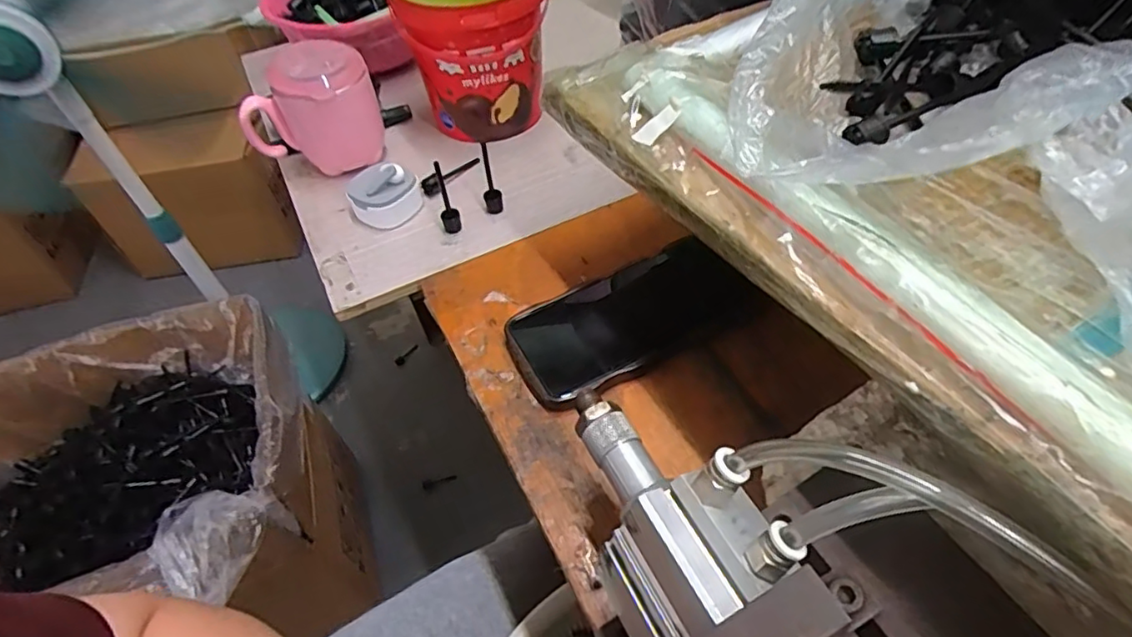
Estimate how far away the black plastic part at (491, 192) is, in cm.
48.5
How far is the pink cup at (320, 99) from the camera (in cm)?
53.5
